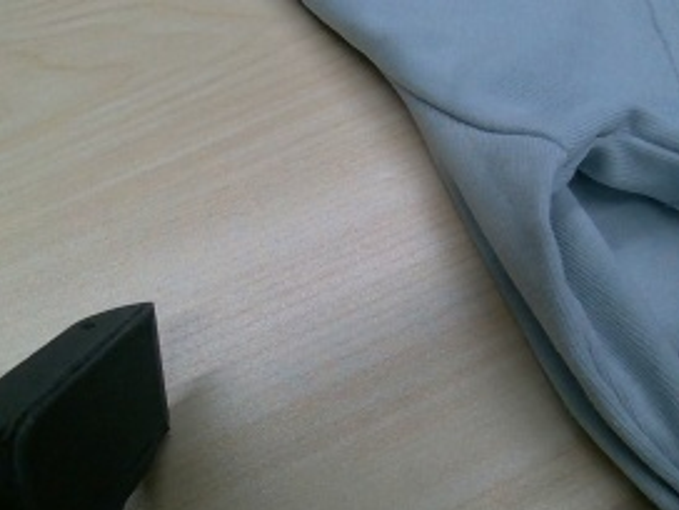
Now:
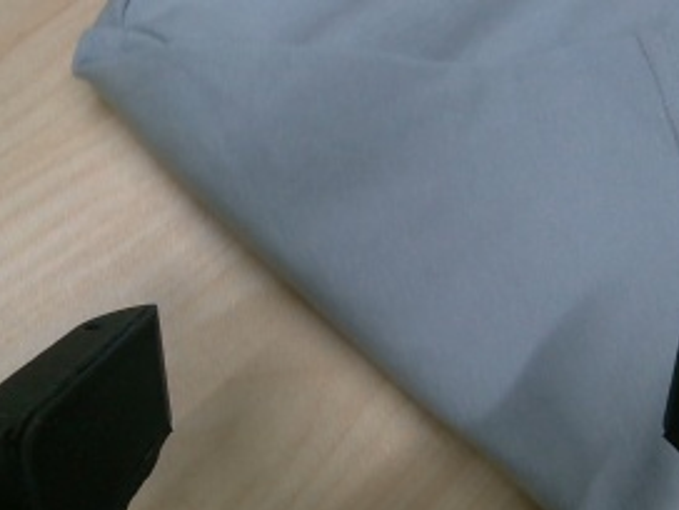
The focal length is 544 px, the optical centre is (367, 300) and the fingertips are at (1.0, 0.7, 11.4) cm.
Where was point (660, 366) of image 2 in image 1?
[560, 10]
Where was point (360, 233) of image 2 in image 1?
out of view
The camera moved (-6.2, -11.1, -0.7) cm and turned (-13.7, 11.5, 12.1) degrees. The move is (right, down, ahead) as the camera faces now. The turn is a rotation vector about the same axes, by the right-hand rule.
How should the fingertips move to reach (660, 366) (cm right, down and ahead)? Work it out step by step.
In image 1: (560, 10)
Lens distortion: small
With the camera's turn undone = (560, 10) rotated by (13.7, -11.5, -12.1) degrees = (380, -197)
Parallax in y = -197 - 366 = -563 px
Pixels from centre = -197 - 300 = -497 px
Depth = (focal length * move down - pixels from centre * move ahead) / parallax = (544 * (-11.1) - (-497) * (-0.7)) / (-563) = (-6038.4 - 347.9) / (-563) = -6386.3 / (-563) = 11.3 cm
Right of the camera = (x - centre x) * depth / focal length = (660 - 367) * 11.3 / 544 = 6.1 cm
Down from the camera = (y - centre y) * depth / focal length = (366 - 300) * 11.3 / 544 = 1.4 cm
From the fingertips = (right, down, depth) - fingertips = (6.1, 1.4, 11.3) - (1.0, 0.7, 11.4) = (5.1, 0.7, -0.1) cm
Would closing now pinch that exact spot? no
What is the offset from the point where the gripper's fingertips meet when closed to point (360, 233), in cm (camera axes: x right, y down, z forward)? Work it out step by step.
In image 1: out of view, so can't triangulate
Depth ≈ 12.9 cm
Right of the camera = (x - centre x) * depth / focal length = (360 - 367) * 12.9 / 544 = -0.2 cm
Down from the camera = (y - centre y) * depth / focal length = (233 - 300) * 12.9 / 544 = -1.6 cm
From the fingertips = (right, down, depth) - fingertips = (-0.2, -1.6, 12.9) - (1.0, 0.7, 11.4) = (-1.2, -2.3, 1.5) cm
Would closing now pinch that exact spot? no
